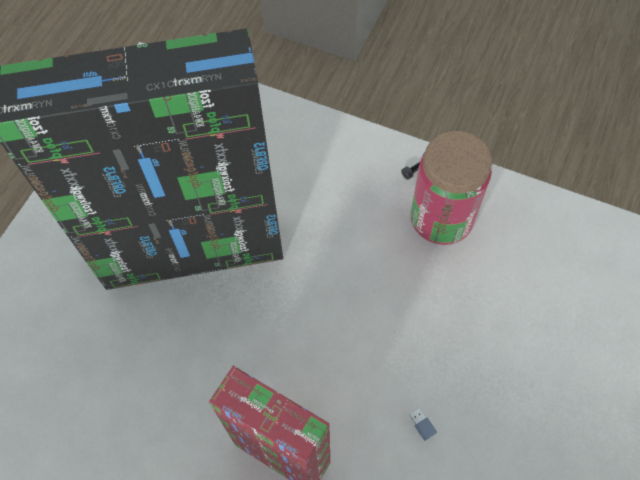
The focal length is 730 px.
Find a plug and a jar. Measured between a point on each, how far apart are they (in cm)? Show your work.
Plug: pixel (423, 424), depth ≈ 73.3 cm
Jar: pixel (450, 187), depth ≈ 72.2 cm
Difference in the image plane ≈ 23.8 cm
Depth difference = 73.3 - 72.2 = 1.1 cm
Total distance = √(difference in the image plane² + depth difference²) = √(23.8² + 1.1²) = 23.8 cm
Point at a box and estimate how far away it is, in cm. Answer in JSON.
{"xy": [272, 427], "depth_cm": 56.9}
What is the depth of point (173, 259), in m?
0.778
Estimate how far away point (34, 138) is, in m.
0.559
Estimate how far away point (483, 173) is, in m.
0.725
